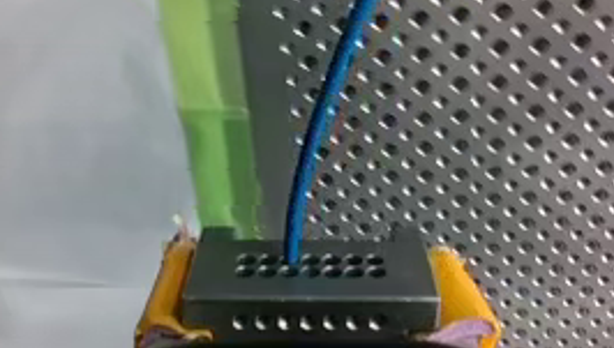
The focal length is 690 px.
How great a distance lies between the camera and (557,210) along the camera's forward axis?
1.386 feet

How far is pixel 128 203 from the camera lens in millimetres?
456

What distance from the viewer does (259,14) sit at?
0.36 m

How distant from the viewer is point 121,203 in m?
0.46

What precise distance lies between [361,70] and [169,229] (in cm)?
17.7

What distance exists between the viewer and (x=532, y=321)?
0.48 meters

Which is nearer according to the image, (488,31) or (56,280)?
(488,31)

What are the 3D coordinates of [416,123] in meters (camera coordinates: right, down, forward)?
(0.062, -0.029, 0.393)

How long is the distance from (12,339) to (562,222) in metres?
0.44

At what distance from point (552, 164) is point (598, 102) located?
4.5 cm

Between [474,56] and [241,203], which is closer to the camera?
[474,56]

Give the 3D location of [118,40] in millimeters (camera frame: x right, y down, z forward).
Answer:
(-103, -73, 379)

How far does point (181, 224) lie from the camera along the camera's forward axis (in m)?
0.46

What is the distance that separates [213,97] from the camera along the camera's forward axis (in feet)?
1.29

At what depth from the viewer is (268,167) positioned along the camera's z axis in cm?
42.1

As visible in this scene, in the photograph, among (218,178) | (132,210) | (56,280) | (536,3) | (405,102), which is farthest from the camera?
(56,280)

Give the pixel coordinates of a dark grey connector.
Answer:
[310, 277]

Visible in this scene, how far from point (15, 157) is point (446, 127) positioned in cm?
27.3
